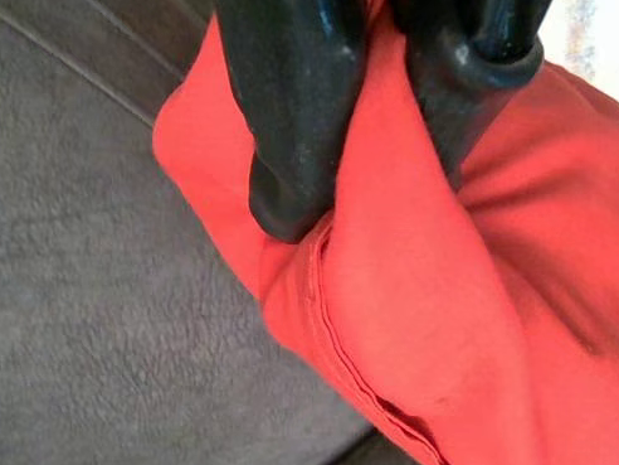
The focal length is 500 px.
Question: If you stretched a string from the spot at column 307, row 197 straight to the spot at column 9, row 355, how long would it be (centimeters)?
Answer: About 17.5 centimeters apart.

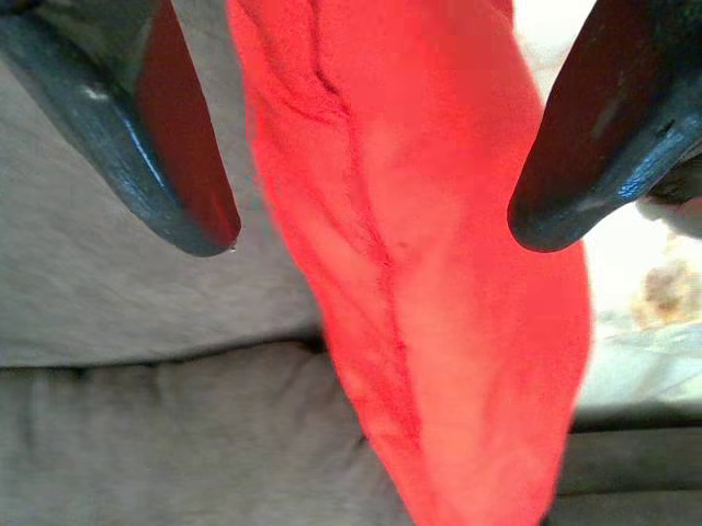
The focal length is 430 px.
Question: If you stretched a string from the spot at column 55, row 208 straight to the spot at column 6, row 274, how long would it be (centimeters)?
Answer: About 6.4 centimeters apart.

